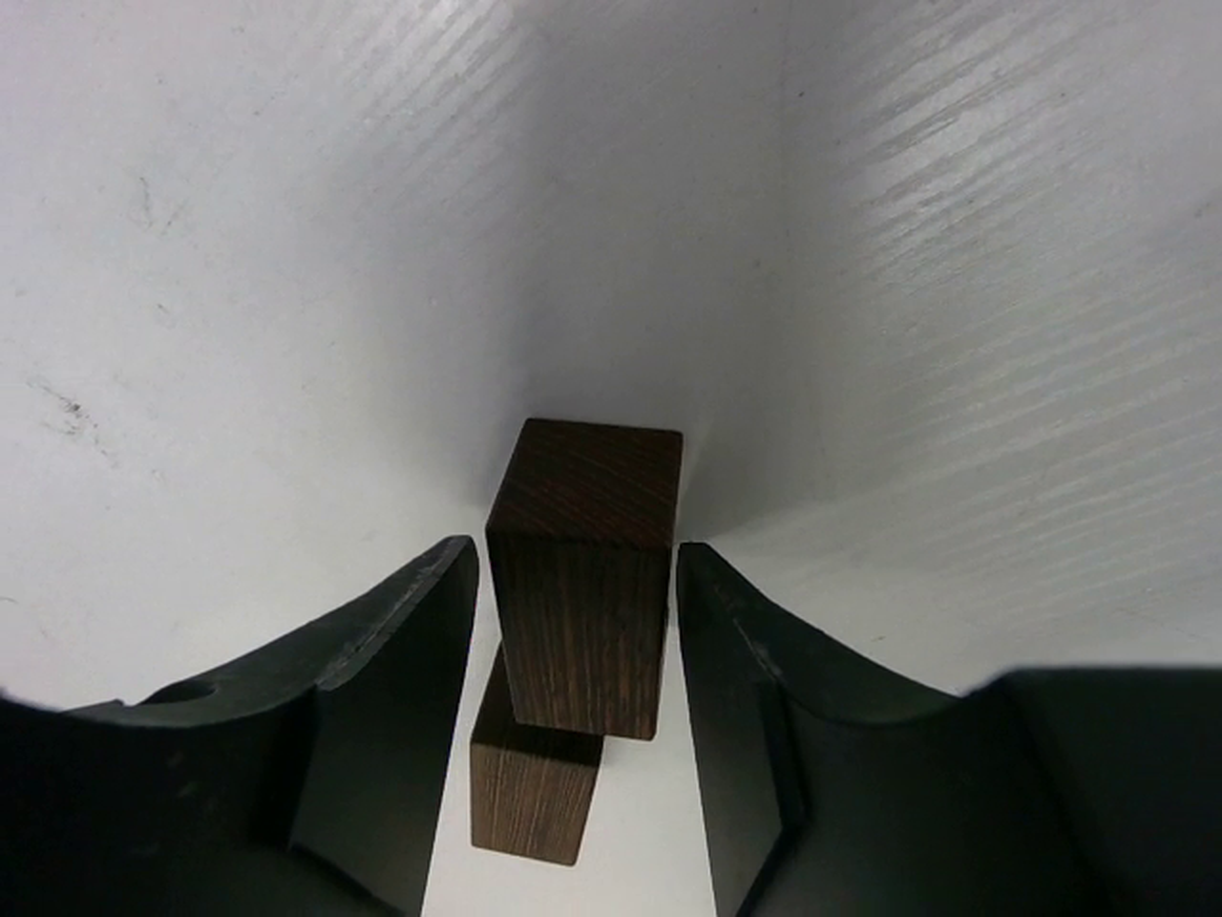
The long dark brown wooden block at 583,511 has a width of 31 mm.
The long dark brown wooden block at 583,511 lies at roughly 123 mm from the camera.
